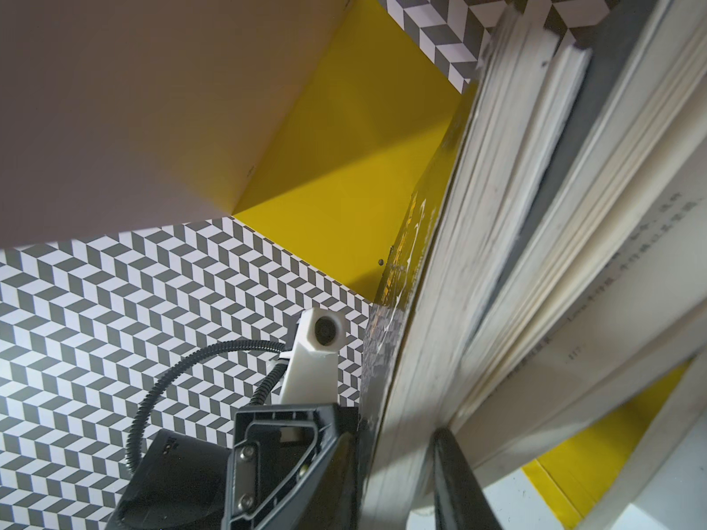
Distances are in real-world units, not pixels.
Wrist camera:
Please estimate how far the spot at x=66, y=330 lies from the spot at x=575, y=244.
Roughly 65.9 centimeters

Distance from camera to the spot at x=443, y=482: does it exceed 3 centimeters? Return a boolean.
True

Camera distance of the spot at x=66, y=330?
Roughly 47.9 centimeters

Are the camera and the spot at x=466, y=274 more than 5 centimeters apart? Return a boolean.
True

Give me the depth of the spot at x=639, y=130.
Roughly 6.9 centimeters

